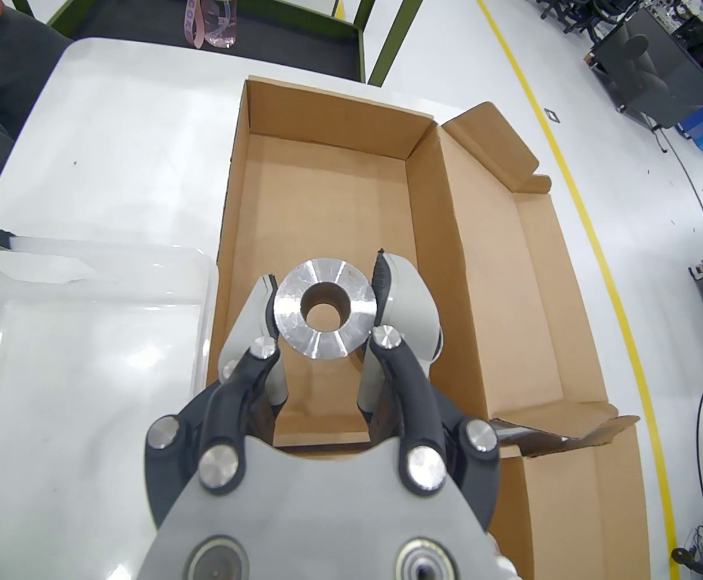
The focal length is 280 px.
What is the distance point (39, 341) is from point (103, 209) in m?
0.129

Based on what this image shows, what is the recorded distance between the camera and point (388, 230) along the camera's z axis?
326 millimetres

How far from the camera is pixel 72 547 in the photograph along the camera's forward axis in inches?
6.78

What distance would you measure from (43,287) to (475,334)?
0.358 meters

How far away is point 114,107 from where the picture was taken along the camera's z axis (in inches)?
10.79

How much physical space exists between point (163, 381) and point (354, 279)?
0.678 ft

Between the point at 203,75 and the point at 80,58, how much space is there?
149 mm

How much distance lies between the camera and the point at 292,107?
0.931ft

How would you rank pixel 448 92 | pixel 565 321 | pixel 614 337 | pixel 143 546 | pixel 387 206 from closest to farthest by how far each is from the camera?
pixel 143 546 < pixel 387 206 < pixel 565 321 < pixel 614 337 < pixel 448 92

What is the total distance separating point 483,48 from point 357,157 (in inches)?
96.90

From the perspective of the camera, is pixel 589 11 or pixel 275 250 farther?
pixel 589 11

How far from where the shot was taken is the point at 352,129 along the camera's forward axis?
31.6 centimetres

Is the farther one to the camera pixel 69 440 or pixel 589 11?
pixel 589 11

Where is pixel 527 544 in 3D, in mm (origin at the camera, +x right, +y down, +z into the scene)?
(134, 194, 208)

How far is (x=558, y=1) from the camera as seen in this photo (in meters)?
2.840

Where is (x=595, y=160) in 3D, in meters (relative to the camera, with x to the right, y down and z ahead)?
(1.751, -0.925, 1.912)

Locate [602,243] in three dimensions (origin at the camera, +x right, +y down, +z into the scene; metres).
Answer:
(1.441, -0.262, 1.579)

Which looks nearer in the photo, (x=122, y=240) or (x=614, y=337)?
(x=122, y=240)

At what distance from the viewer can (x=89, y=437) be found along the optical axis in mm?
195

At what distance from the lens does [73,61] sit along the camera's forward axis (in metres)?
0.274

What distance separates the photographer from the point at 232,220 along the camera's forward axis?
9.53 inches

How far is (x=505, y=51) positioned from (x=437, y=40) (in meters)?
0.745

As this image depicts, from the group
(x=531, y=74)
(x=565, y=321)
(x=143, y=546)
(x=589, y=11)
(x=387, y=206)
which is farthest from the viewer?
(x=589, y=11)
